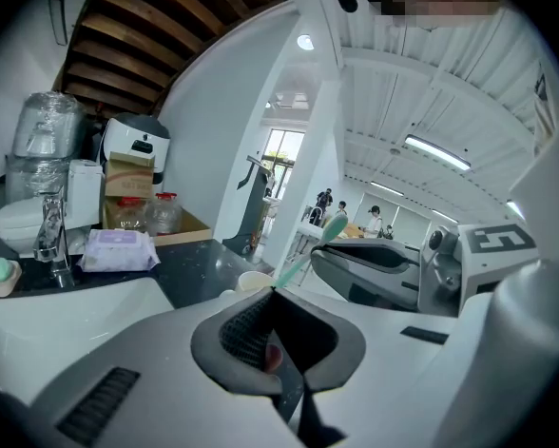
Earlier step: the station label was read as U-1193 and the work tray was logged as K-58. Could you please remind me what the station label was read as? U-1193
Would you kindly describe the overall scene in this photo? A gripper is seen up close in a bright indoor space with white walls and a ribbed white ceiling. To the left are a sink with a faucet and a dark countertop holding a soft packet, clear containers with red lids and a cardboard box. Another gripper is on the right, and a few people are in the background.
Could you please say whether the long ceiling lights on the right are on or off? They are on.
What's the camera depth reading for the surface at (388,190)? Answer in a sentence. Its depth is about 421.2 cm.
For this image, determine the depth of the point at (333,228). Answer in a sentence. Its depth is about 13.8 cm.
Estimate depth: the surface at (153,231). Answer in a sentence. It's about 78.0 cm away.
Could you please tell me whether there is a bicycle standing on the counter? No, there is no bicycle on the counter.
